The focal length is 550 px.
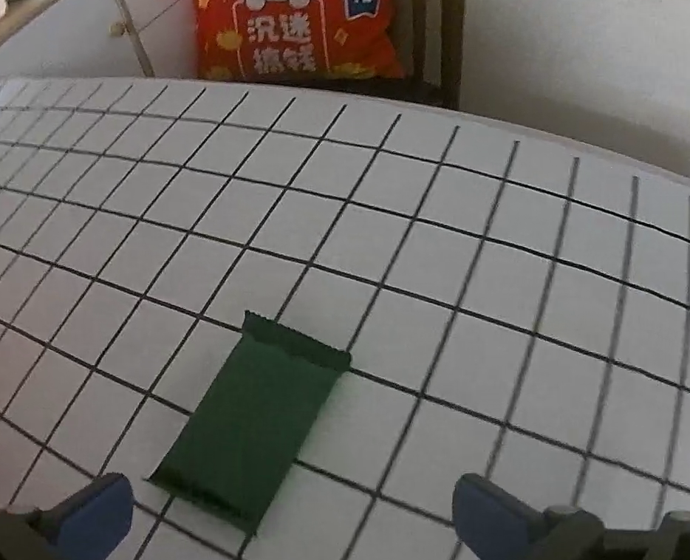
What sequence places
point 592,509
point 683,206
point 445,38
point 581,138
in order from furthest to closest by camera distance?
point 581,138
point 445,38
point 683,206
point 592,509

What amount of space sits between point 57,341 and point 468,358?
209 mm

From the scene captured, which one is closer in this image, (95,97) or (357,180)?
(357,180)

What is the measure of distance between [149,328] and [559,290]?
0.663ft

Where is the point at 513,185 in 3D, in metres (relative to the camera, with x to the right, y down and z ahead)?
(0.094, -0.054, 0.296)

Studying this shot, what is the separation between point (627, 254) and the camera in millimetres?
261

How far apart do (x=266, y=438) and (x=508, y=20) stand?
87.1cm

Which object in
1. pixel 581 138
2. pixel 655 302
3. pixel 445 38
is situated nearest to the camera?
pixel 655 302

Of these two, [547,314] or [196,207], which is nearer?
[547,314]

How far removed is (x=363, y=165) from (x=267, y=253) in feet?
0.266

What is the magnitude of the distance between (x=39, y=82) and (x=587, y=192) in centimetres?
48.7

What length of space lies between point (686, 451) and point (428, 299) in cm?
13.9

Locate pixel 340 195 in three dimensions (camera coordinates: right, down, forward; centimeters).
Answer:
(-0.2, -4.7, 30.3)

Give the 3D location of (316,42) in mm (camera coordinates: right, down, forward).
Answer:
(-39, -380, 821)

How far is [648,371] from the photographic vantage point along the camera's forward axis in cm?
22.1

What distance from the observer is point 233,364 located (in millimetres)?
233

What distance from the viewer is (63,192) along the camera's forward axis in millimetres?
342

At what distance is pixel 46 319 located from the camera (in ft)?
0.901

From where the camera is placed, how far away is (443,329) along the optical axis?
9.63 inches

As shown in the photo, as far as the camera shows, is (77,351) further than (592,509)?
Yes

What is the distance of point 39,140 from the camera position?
39.1cm

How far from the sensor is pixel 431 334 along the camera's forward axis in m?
0.244

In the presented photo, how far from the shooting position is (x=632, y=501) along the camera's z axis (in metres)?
0.187
